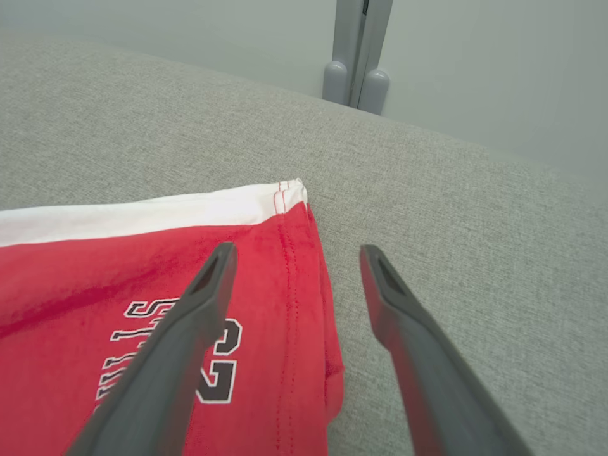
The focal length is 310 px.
Q1. Find the depth of the spot at (482, 182). Answer in m. Use a full sentence.
A1. In camera coordinates, the spot at (482, 182) has a depth of 0.226 metres.

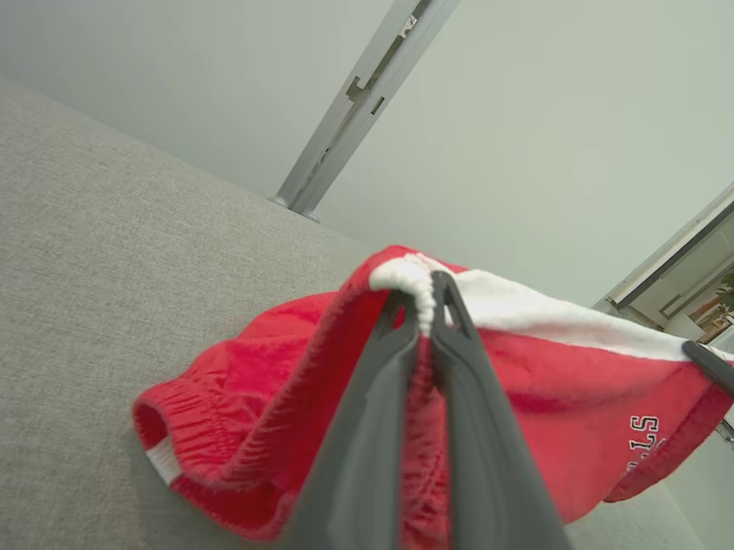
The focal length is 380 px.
Q2. Find the depth of the spot at (303, 223). Answer in m. Use a full sentence.
A2. In camera coordinates, the spot at (303, 223) has a depth of 0.436 metres.

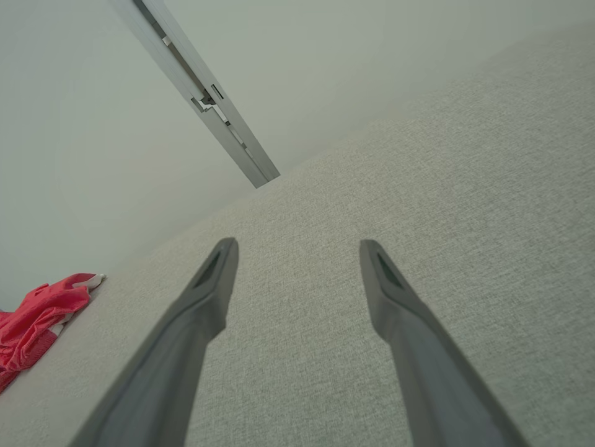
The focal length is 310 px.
Q3. Find the depth of the spot at (540, 262). Answer in m. Use a full sentence.
A3. In camera coordinates, the spot at (540, 262) has a depth of 0.177 metres.

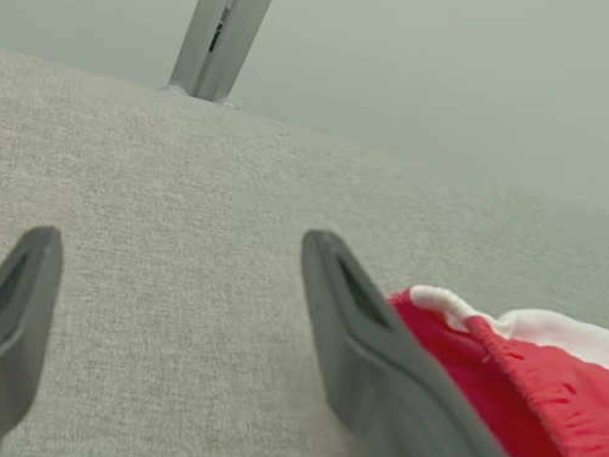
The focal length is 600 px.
Q4. Find the depth of the spot at (567, 31). Answer in m. Use a full sentence.
A4. In camera coordinates, the spot at (567, 31) has a depth of 0.800 metres.

